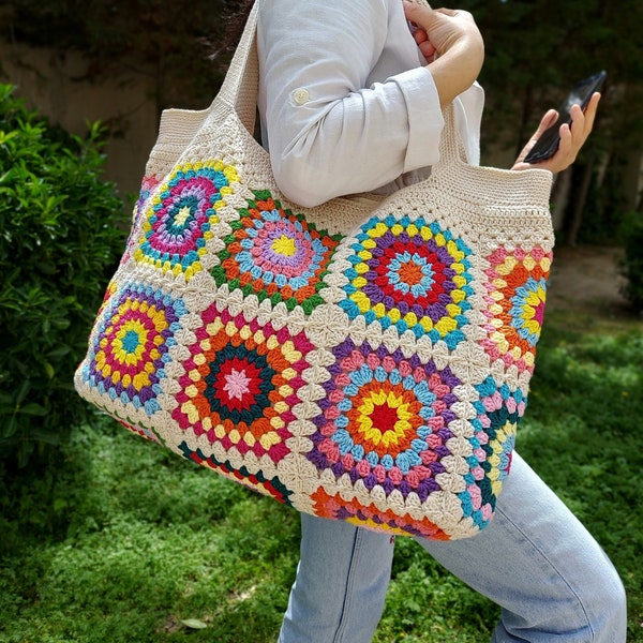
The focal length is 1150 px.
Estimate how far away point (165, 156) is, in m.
1.236
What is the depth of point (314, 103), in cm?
104.7
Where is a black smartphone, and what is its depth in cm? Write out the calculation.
Pixel: (565, 117)
Edges: (531, 162), (602, 71)
Apparent span = √((602 - 531)² + (162 - 71)²) = 115 px
Actual span ≈ 12.8 cm
Depth = focal length × actual span / apparent span = 1150 × 12.8 / 115 = 128.0 cm
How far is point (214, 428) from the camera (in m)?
1.090
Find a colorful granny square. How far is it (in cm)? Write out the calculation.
Pixel: (384, 419)
Edges: (345, 342), (424, 498)
Apparent span = √((424 - 345)² + (498 - 342)²) = 175 px
Actual span ≈ 16.1 cm
Depth = focal length × actual span / apparent span = 1150 × 16.1 / 175 = 105.8 cm
